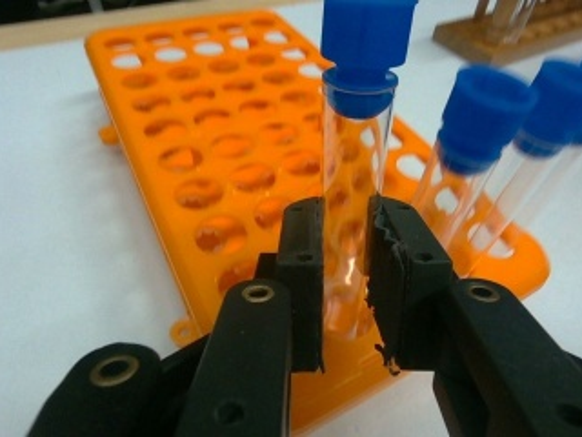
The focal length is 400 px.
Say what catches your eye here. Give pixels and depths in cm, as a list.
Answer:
- blue cap [361, 95]: 6.4 cm
- orange rack [197, 137]: 17.7 cm

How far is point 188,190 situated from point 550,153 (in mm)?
121

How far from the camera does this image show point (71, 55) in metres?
0.315

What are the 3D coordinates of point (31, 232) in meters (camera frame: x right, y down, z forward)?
(-0.126, 0.007, 0.198)

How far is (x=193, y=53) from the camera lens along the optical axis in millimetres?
228

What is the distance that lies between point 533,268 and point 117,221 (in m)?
0.189

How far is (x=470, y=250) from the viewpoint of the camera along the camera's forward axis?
0.128 meters

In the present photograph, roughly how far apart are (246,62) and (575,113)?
0.178 metres

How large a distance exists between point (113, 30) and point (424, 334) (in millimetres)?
248

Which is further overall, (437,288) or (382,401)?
(382,401)

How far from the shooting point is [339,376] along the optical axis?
0.108 m

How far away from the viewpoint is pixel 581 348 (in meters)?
0.168

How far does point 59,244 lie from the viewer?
0.194 m

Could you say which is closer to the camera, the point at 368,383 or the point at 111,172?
the point at 368,383

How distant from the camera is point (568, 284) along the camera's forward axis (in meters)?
0.191

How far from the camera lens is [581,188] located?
0.788ft

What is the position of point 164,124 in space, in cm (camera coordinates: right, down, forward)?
(-5.8, -4.3, 18.4)
